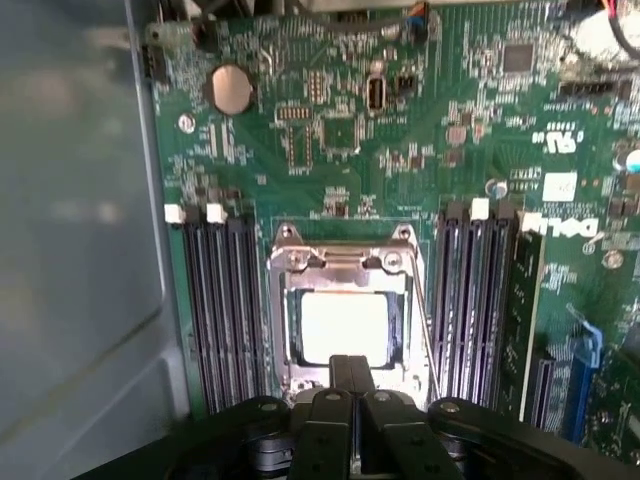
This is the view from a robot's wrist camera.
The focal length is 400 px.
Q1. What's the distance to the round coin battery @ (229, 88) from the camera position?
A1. 177 millimetres

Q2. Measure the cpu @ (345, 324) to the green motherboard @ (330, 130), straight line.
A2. 94 millimetres

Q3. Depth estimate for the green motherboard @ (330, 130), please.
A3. 180 millimetres

